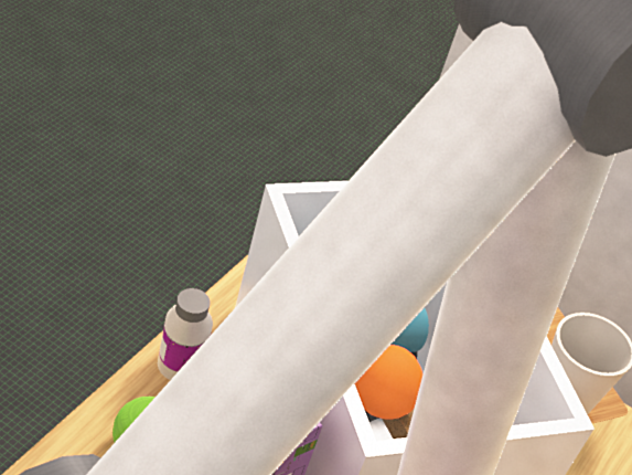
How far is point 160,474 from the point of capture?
40.7 cm

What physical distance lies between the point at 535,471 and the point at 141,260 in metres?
1.545

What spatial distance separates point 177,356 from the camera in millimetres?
1120

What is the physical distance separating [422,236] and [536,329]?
5.42 inches

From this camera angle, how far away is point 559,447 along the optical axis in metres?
0.994

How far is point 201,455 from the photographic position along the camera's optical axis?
0.406 m

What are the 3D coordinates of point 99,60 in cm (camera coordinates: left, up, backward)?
(51.1, 41.8, -288.2)

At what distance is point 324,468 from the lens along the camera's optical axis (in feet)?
3.296

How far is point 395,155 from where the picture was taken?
0.408 m

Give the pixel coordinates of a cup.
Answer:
[593,352]

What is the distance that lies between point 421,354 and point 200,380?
32.99 inches

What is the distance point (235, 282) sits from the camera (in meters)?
1.253

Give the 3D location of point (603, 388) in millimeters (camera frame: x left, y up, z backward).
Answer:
(-274, -143, -1160)

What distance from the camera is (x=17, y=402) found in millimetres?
2144

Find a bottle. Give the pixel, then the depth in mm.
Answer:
(184, 330), 1099 mm
